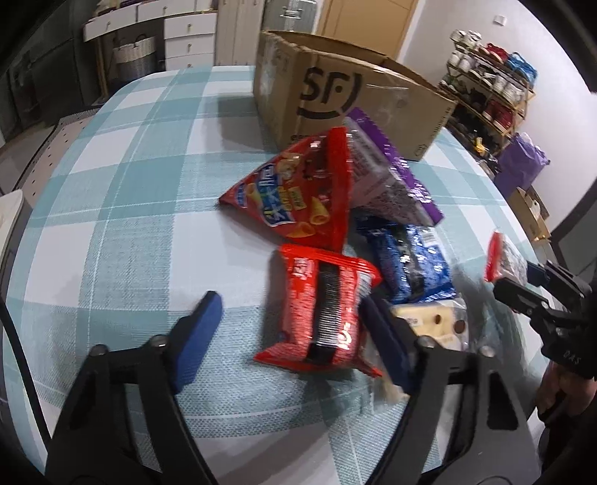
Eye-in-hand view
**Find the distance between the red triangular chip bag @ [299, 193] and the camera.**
13 centimeters.

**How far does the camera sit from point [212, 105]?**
About 26 centimeters from the camera.

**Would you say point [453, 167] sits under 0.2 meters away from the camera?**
no

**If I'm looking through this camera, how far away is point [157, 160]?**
It's roughly 19 centimeters from the lens.

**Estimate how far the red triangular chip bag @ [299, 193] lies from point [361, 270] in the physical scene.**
Around 6 centimeters.

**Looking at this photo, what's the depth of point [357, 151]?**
Roughly 14 centimeters.

